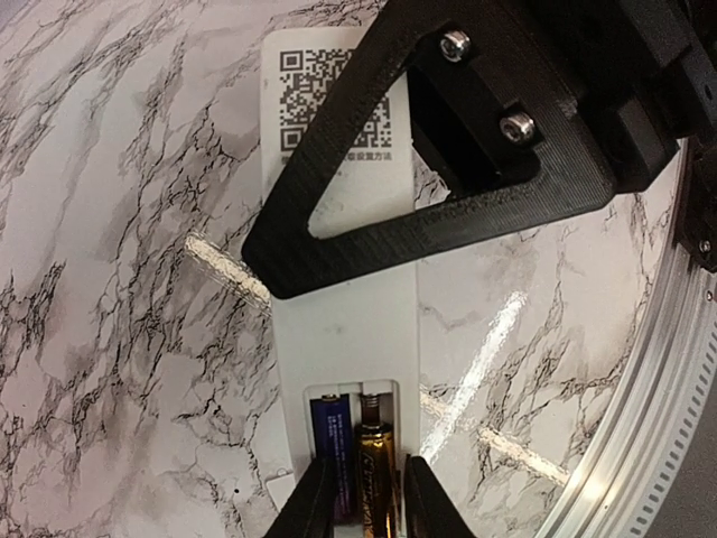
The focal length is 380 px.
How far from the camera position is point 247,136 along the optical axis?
232 mm

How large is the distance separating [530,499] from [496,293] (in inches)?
5.80

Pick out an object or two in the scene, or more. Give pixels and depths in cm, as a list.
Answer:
- blue battery [333, 432]: 9.2 cm
- remote control [347, 336]: 8.7 cm
- gold-black battery [378, 471]: 9.0 cm

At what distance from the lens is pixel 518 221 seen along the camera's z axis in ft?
0.24

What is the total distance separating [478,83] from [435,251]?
3.6 cm

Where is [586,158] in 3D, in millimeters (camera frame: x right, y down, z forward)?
(46, -24, 66)

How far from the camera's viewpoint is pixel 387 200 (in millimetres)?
84

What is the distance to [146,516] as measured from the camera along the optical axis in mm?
185

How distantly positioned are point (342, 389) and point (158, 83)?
0.27 m

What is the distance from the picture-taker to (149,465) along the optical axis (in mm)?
192

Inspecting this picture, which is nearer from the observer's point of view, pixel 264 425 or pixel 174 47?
pixel 264 425

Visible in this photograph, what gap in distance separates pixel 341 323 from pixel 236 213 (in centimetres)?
16.3

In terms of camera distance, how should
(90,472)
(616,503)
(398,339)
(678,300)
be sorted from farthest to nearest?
(678,300), (616,503), (90,472), (398,339)

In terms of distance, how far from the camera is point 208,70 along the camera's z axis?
23.7 centimetres

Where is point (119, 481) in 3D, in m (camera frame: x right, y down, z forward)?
(-0.162, 0.134, 0.187)

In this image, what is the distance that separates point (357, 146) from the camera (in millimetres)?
82

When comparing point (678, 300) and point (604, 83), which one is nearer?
point (604, 83)

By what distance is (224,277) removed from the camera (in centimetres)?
21.6
